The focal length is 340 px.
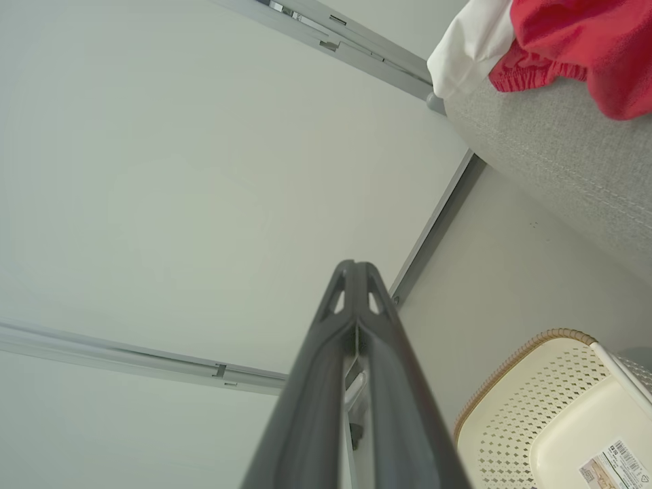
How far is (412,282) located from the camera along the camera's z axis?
1.05m

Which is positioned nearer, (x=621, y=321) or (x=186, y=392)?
(x=621, y=321)

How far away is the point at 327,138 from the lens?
78.9 centimetres

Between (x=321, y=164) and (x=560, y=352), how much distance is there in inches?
24.31

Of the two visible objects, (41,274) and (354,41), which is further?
(41,274)

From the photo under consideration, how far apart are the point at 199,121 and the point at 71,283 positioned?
59.8 centimetres

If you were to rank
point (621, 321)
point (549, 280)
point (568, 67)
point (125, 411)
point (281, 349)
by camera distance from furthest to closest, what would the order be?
1. point (281, 349)
2. point (125, 411)
3. point (549, 280)
4. point (621, 321)
5. point (568, 67)

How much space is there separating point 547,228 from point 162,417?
103.0 cm

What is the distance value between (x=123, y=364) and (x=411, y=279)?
0.86 metres

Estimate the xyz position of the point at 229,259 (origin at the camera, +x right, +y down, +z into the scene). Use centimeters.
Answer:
(-26.3, 4.1, 93.2)

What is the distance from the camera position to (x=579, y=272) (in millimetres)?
527

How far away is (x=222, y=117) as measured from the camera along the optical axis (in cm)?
76.0

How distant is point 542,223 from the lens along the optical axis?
24.82 inches

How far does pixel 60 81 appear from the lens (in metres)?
0.70

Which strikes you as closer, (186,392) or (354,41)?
(354,41)

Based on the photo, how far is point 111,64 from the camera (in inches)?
27.45

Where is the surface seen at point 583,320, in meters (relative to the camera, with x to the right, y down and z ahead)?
(0.408, 0.122, 0.500)

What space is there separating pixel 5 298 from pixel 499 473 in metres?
1.27

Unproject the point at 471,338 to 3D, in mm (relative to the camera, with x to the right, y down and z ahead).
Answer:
(327, 212, 732)

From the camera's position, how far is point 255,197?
2.793ft

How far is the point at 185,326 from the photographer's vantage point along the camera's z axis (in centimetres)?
103.3

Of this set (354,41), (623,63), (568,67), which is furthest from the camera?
(354,41)

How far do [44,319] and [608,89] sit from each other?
1312 mm
